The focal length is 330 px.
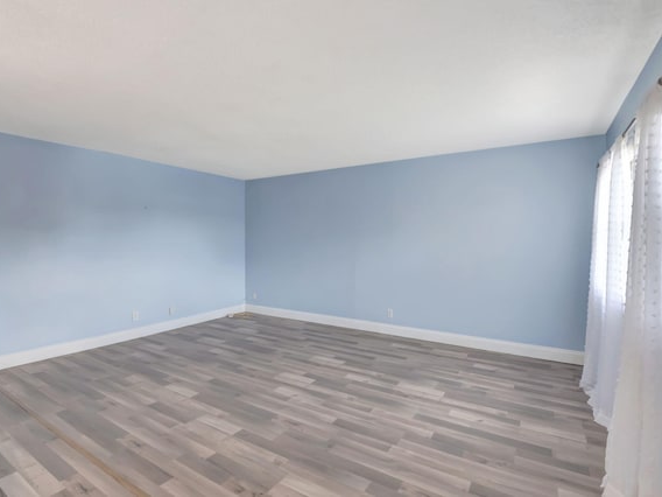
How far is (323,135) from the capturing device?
364 centimetres

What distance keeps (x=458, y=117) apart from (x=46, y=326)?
5028mm

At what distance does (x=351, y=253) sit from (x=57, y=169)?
394 centimetres

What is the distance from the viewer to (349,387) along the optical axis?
313cm

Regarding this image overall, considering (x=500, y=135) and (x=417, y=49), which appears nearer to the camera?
(x=417, y=49)

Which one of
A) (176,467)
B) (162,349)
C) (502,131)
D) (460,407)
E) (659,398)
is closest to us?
(659,398)

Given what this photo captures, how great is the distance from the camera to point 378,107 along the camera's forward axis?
2833mm

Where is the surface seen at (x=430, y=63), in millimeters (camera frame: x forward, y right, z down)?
(2115, 632, -1172)

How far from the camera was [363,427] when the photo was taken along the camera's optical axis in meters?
2.46

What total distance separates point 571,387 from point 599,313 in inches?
30.5

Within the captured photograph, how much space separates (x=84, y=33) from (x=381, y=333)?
4491mm

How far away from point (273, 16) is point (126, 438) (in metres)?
2.80

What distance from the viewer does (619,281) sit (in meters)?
2.43

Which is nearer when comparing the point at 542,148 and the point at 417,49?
the point at 417,49

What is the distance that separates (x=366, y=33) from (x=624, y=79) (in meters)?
1.96

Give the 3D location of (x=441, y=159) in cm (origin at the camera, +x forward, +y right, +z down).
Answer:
(448, 148, -120)

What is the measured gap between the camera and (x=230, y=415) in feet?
8.56

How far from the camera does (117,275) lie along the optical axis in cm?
446

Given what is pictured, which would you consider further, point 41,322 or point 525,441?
point 41,322

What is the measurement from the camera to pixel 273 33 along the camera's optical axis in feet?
5.89

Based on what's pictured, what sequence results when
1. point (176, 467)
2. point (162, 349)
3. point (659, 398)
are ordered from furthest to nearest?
1. point (162, 349)
2. point (176, 467)
3. point (659, 398)

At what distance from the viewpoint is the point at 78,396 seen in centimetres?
291

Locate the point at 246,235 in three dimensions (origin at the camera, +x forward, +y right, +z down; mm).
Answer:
(6396, -1637, -256)
